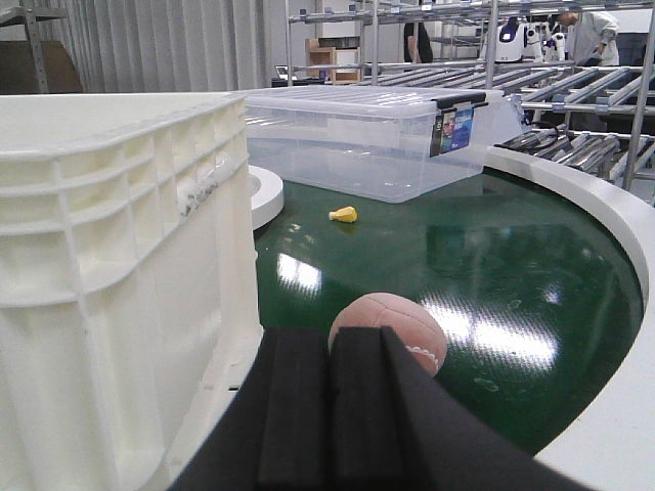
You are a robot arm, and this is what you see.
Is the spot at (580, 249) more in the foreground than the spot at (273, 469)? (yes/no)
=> No
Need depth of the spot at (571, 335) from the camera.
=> About 46.5 centimetres
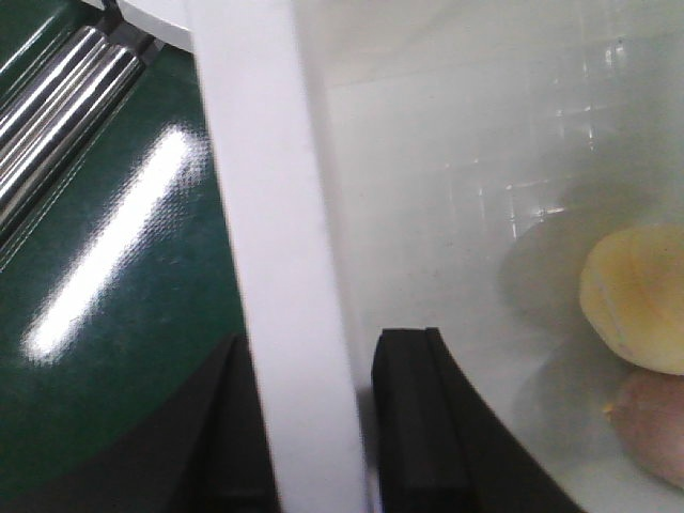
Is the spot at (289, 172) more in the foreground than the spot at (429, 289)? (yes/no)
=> Yes
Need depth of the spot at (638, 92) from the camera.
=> About 31.2 centimetres
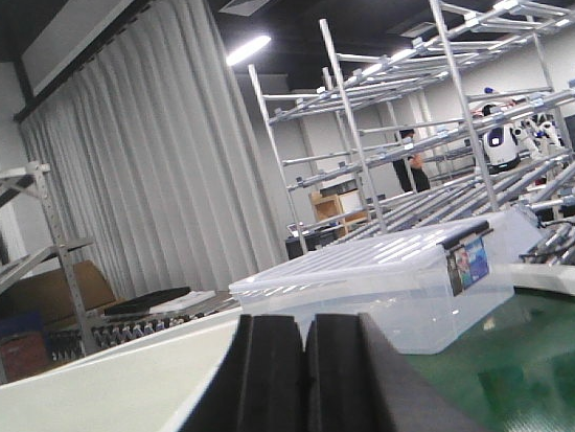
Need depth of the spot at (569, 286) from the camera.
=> About 93.3 centimetres
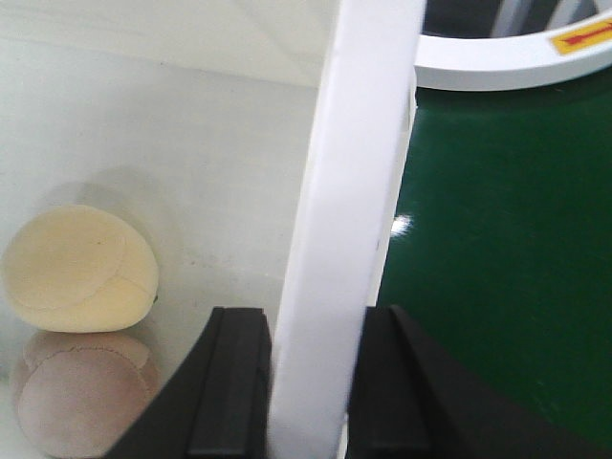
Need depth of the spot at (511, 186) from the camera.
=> About 42.4 centimetres
